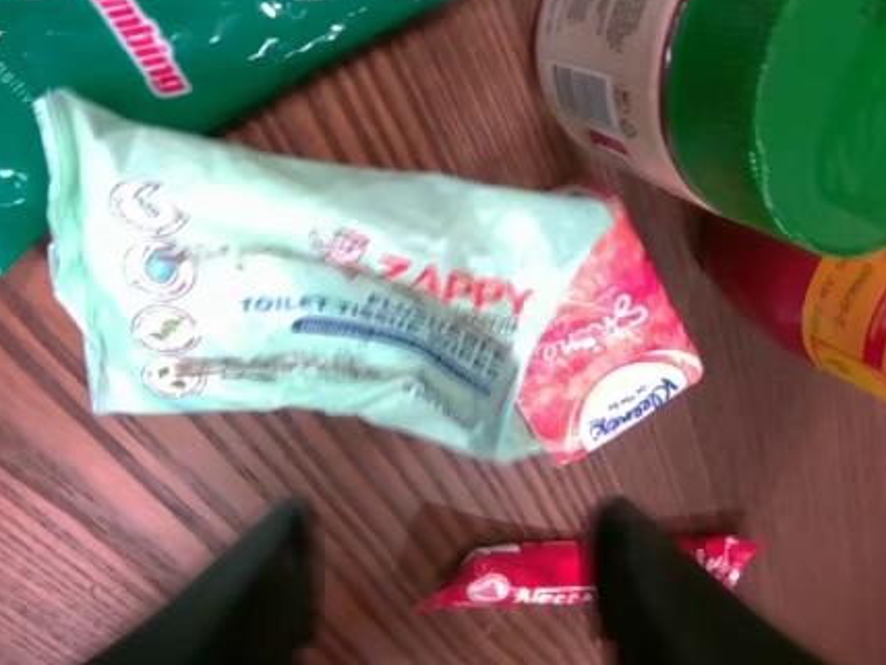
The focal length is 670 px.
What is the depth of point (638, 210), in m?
0.208
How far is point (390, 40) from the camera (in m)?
0.163
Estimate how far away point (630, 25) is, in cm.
13.0
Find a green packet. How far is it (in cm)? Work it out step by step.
Position in the image: (280, 282)
Endpoints: (53, 246), (534, 343)
Apparent size = sqrt((534 - 53)^2 + (343 - 246)^2) = 491 px
Real size: about 10.6 cm
Distance = focal length * real size / apparent size = 670 * 10.6 / 491 = 14.5 cm
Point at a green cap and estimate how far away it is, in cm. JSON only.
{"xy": [868, 34], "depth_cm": 10.5}
